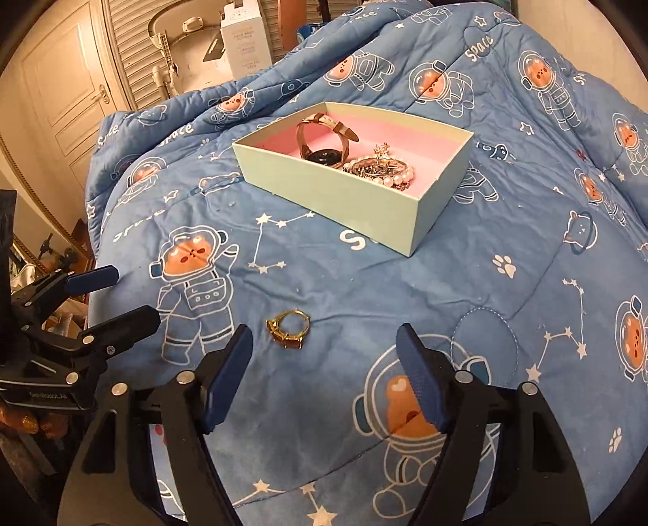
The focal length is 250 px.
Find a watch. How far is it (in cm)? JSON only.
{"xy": [331, 158], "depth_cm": 25.2}
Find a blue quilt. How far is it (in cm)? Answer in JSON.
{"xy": [527, 282], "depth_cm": 13.8}
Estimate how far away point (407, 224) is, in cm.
14.6
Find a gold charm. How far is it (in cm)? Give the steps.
Location: (288, 340)
Edges: (267, 329), (309, 329)
Size in the image = 309 - 267 = 42 px
Actual size ≈ 2.4 cm
Depth = focal length × actual size / size in the image = 250 × 2.4 / 42 = 14.3 cm
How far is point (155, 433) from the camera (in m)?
0.092
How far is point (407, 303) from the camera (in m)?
0.142
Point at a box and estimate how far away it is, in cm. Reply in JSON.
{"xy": [395, 218], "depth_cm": 14.9}
